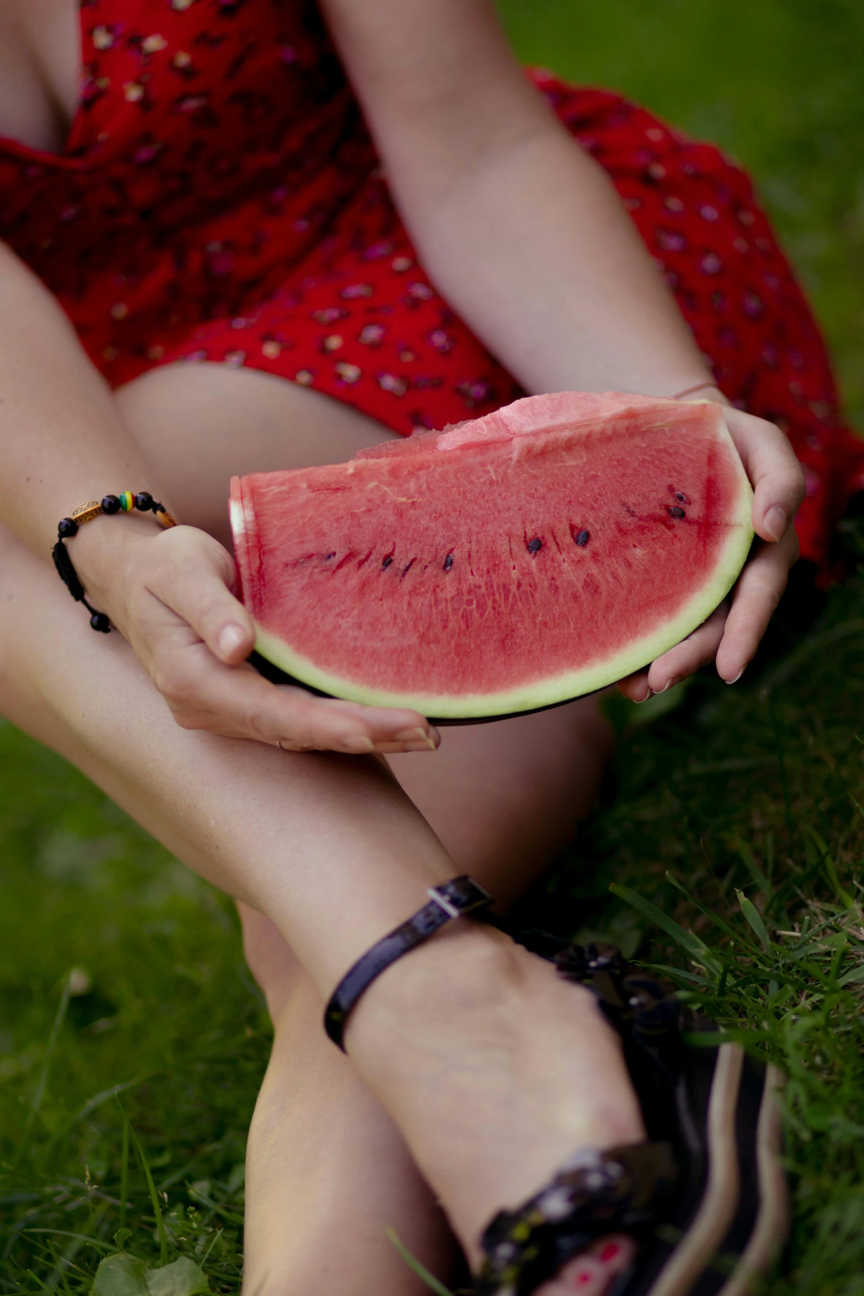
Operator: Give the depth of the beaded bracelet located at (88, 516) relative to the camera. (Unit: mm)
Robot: 755 millimetres.
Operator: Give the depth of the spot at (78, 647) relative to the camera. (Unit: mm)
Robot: 789 millimetres.
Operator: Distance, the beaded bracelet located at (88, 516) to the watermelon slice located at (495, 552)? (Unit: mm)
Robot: 189 millimetres.
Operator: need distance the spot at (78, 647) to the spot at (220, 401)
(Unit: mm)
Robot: 169 millimetres.
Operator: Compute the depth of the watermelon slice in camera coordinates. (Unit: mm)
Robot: 763 millimetres.
